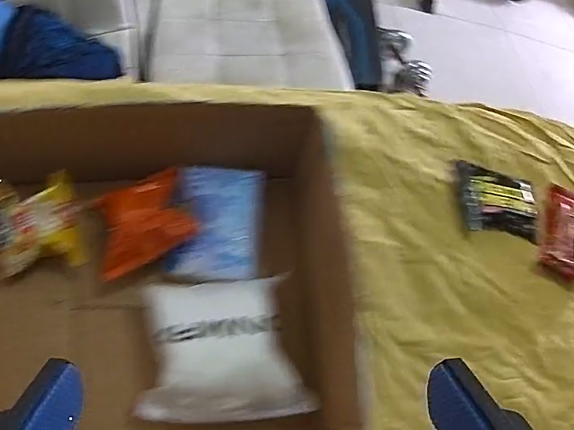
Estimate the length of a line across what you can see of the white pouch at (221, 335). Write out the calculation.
Physical size ~ 10.3 cm
Edge pixels: (218, 283), (226, 422)
Size in the image = sqrt((226 - 218)**2 + (422 - 283)**2) = 139 px
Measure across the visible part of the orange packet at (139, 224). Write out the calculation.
Physical size ~ 6.6 cm
Edge pixels: (124, 186), (154, 262)
Size in the image = sqrt((154 - 124)**2 + (262 - 186)**2) = 82 px
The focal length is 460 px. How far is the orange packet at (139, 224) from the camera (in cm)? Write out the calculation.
Distance = focal length * physical size / size in the image = 460 * 6.6 / 82 = 37.0 cm
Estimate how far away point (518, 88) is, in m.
1.572
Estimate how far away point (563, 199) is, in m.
0.446
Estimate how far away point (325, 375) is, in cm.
33.1
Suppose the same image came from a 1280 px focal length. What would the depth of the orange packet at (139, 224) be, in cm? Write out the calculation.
Distance = focal length * physical size / size in the image = 1280 * 6.6 / 82 = 103.0 cm
